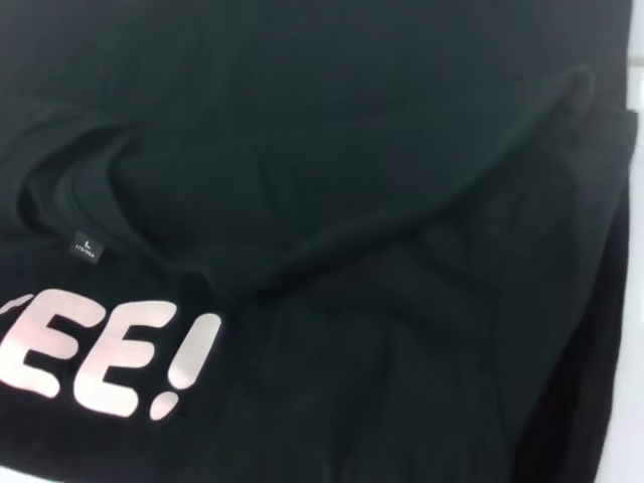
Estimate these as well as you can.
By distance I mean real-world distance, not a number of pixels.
What is the direct line distance between the point at [552, 147] and the point at [464, 76]?
0.062m
Tell me: the point at [569, 20] or the point at [427, 395], which is nearer the camera?
the point at [427, 395]
how far the point at [427, 395] from the point at [523, 132]
0.127m
Camera-to-point at [352, 330] range?
0.252m
Any idea how far the point at [569, 20] is from the point at [352, 330]?
0.191m
Tell me the distance from the viewpoint to the point at [523, 132].
0.274m
please estimate depth for the point at [464, 76]
0.305m
How far does the point at [612, 307] lie from the point of view of this shot?
0.227m
